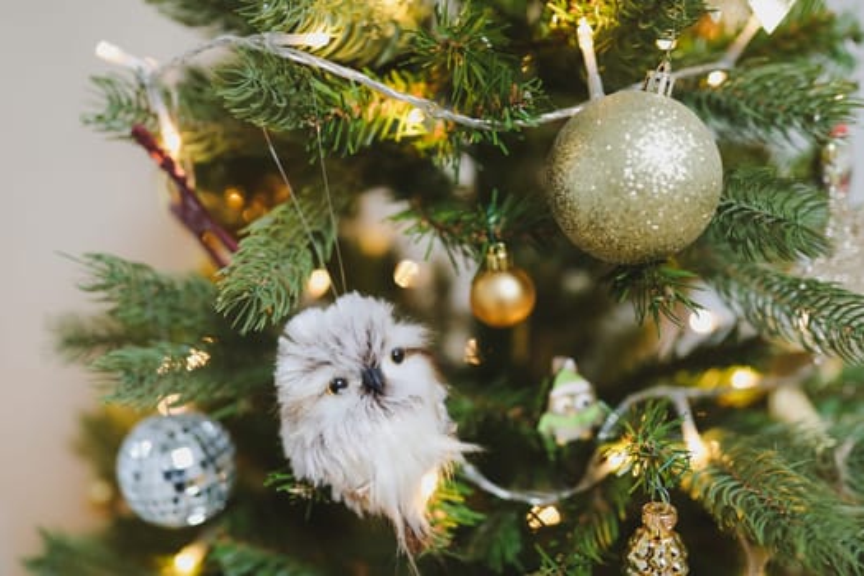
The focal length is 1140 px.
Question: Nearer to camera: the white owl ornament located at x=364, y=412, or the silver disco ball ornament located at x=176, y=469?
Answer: The closer one is the white owl ornament.

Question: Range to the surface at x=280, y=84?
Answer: About 16.6 in from the camera.

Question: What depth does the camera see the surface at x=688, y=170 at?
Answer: Looks like 15.7 in.

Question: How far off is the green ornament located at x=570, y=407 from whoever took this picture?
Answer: 18.9 in, roughly.

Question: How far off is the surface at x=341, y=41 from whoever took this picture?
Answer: 17.9 in, roughly.

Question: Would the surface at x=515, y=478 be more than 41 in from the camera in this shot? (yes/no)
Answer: No.

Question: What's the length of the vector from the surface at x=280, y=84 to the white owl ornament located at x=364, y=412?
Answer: It's about 4.9 in.

